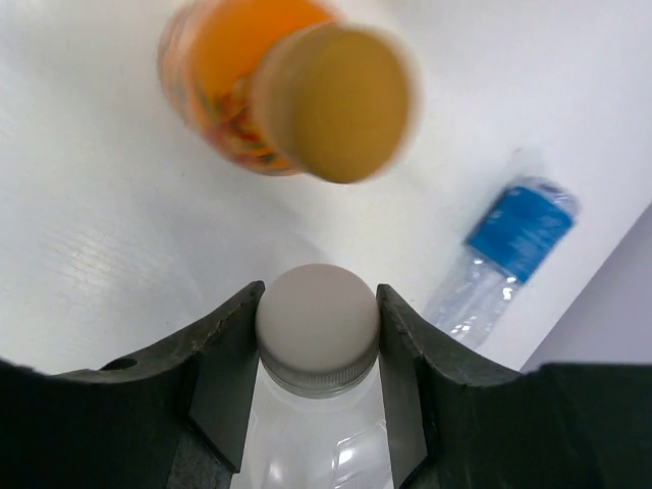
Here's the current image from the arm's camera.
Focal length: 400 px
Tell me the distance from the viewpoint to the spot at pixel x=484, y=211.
0.333m
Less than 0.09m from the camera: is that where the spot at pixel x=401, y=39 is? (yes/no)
no
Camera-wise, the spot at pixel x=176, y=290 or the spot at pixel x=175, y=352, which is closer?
the spot at pixel x=175, y=352
